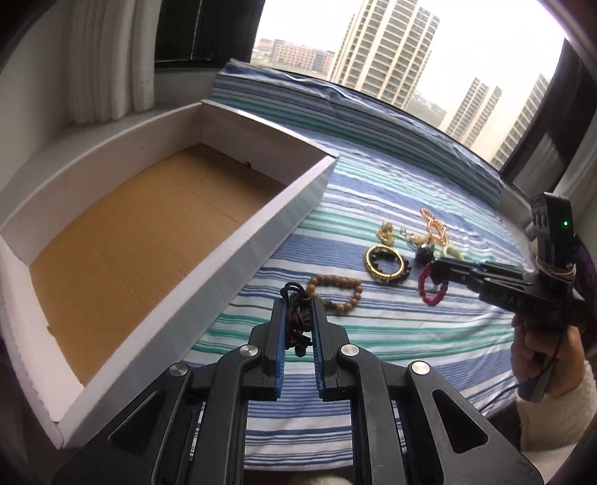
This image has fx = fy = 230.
Query: Need depth of the surface at [180, 332] from the camera. Answer in millimetres. Return JSON.
Result: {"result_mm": 174}
Query: Need depth of the surface at [168, 194] from the camera. Answer in millimetres. Return JSON.
Result: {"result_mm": 336}
Query: Need depth of the surface at [310, 401] from the camera. Answer in millimetres. Return JSON.
Result: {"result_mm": 211}
Query: Need depth of the white box at [161, 239] from the camera. Answer in millimetres. Return JSON.
Result: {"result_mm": 283}
Query: Need depth of the surface at [373, 120] from the camera. Answer in millimetres. Return JSON.
Result: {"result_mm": 604}
